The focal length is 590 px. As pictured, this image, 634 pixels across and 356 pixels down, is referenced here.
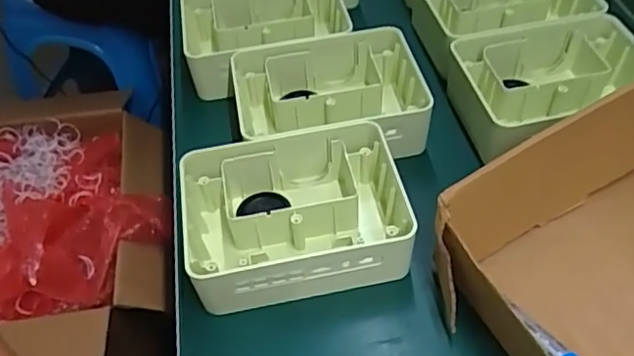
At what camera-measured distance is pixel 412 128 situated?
0.433 metres

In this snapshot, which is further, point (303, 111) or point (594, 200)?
point (303, 111)

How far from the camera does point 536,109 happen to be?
0.458 m

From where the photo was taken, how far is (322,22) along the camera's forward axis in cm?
56.8

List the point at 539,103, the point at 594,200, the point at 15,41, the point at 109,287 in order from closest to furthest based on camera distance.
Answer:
the point at 594,200 → the point at 539,103 → the point at 109,287 → the point at 15,41

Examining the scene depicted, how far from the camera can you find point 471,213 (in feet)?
1.178

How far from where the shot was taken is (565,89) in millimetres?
449

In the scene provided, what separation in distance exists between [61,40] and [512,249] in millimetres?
1062

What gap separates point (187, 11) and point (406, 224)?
31.4cm

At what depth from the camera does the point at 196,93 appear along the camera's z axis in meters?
0.519

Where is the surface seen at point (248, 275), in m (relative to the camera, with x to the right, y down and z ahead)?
(-0.041, 0.057, 0.348)

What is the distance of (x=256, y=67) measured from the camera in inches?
18.95

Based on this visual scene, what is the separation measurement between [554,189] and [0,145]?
0.971m

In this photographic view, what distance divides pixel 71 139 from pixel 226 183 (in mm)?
769

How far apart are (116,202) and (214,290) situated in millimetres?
594

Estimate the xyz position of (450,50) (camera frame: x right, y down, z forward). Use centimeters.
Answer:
(10.5, -10.1, 46.8)

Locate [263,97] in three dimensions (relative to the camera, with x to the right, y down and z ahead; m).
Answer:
(-0.045, -0.068, 0.496)

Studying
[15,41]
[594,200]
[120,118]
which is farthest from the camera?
[15,41]

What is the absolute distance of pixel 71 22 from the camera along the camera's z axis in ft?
3.585

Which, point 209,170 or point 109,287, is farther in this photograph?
point 109,287

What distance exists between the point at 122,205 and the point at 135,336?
0.206 metres

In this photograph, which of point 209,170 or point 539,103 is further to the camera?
point 539,103

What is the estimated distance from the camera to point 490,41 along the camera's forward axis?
0.473 meters
